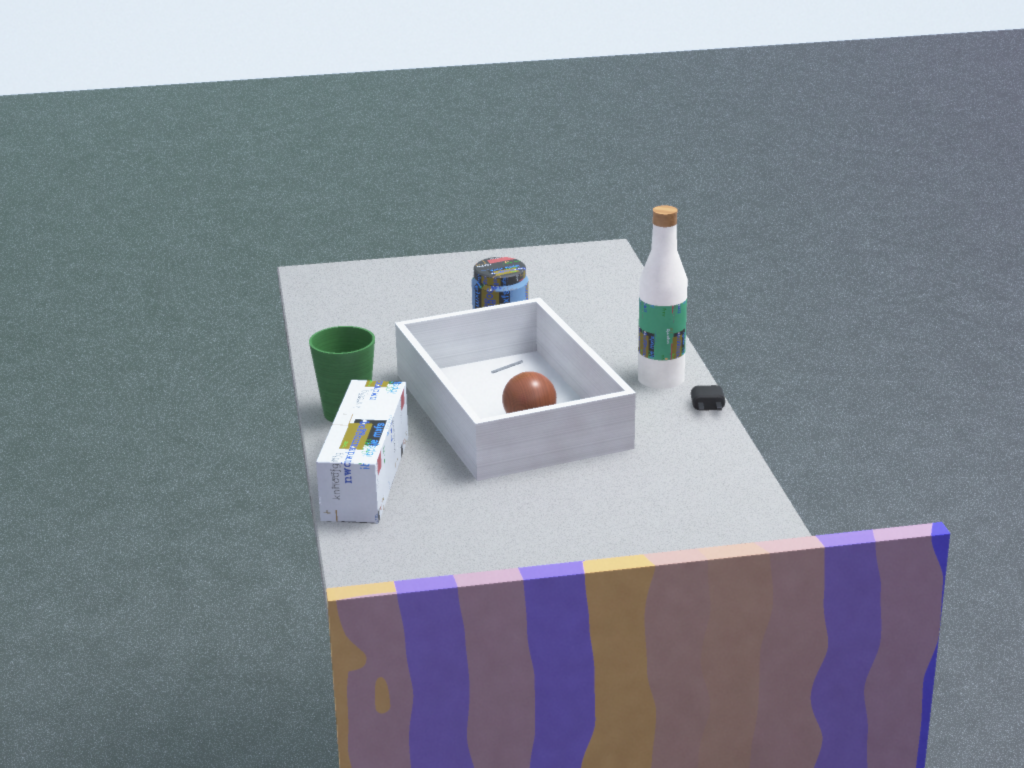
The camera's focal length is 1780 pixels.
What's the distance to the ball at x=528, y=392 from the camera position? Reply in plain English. The depth is 214 cm.
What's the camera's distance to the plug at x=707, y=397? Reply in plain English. The depth is 220 cm.
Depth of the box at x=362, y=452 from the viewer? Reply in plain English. Its depth is about 197 cm.
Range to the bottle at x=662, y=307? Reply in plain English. About 222 cm from the camera.
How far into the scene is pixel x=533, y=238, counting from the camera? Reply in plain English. 514 cm from the camera.
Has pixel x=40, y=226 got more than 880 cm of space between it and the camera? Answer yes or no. No.
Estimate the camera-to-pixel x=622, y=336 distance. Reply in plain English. 241 cm.
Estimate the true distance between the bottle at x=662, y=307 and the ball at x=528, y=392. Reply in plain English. Just about 21 cm.
